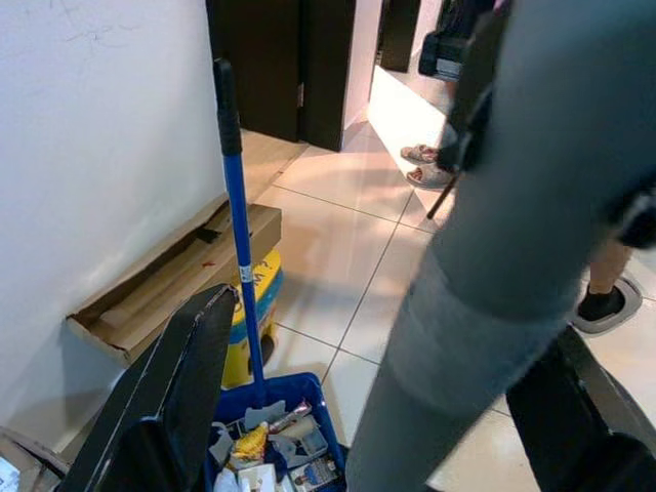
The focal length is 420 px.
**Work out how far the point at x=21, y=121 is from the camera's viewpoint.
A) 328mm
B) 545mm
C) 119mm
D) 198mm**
B)

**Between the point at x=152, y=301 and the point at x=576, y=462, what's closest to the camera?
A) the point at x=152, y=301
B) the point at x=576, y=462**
B)

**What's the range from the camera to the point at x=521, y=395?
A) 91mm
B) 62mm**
A)

